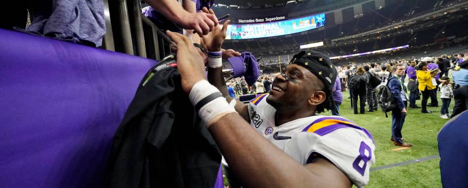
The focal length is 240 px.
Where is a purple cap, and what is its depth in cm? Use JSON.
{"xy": [245, 67], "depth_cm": 158.3}
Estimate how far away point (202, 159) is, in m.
0.890
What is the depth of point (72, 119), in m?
0.775
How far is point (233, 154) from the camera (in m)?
0.905
